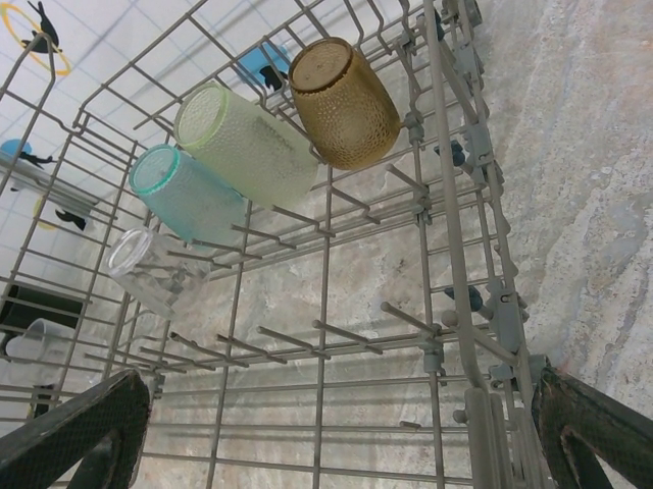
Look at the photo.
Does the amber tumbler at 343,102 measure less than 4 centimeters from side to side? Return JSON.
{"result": false}
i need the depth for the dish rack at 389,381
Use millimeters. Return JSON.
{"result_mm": 270}
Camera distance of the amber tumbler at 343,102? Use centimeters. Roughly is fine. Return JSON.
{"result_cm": 28}
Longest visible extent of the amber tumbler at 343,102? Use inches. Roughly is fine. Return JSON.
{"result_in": 4}
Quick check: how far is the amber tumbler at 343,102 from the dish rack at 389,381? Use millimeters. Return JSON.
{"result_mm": 195}
